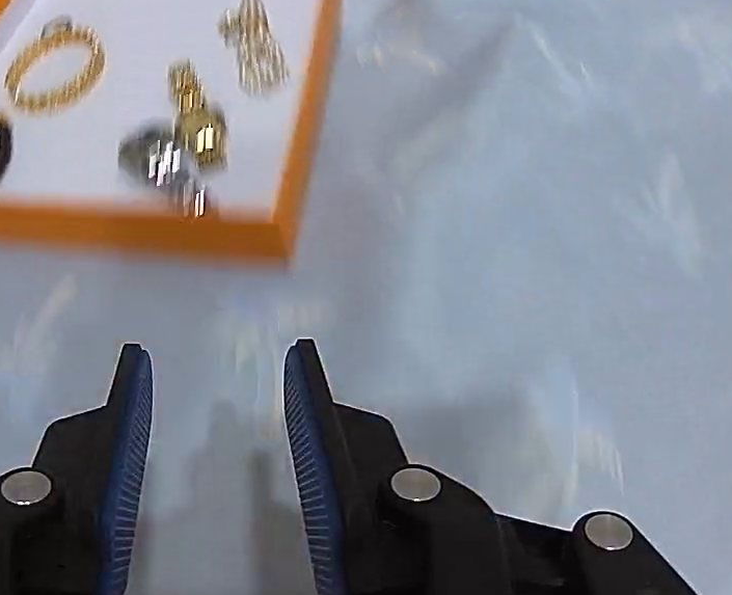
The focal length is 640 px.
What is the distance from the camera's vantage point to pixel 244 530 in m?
0.171

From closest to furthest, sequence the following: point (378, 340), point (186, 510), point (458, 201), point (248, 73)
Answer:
1. point (186, 510)
2. point (378, 340)
3. point (458, 201)
4. point (248, 73)

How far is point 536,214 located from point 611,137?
0.057 m

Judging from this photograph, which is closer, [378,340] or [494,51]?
[378,340]

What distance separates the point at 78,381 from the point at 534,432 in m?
0.147

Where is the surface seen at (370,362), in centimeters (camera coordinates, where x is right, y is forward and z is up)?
(0.2, 20.0, -2.0)

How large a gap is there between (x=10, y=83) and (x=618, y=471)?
330 millimetres

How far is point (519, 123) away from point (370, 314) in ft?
0.337

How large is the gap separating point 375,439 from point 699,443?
0.434 ft

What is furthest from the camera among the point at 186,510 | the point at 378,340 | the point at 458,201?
the point at 458,201

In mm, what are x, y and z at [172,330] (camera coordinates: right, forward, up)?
(-65, 212, -12)

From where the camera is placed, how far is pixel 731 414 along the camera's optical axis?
180 millimetres

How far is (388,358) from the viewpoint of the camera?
0.660 feet

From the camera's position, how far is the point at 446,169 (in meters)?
0.237

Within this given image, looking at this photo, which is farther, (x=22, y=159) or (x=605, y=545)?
(x=22, y=159)

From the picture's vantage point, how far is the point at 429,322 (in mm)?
207

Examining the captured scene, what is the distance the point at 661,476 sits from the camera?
0.172 metres

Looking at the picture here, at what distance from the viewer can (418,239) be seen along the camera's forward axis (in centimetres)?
22.3

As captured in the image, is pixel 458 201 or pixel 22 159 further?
pixel 22 159

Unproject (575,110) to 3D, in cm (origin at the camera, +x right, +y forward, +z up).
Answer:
(9.2, 25.6, 7.5)

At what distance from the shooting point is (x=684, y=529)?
0.529 ft

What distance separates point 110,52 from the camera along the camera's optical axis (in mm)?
297

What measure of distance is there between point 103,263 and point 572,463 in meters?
0.180
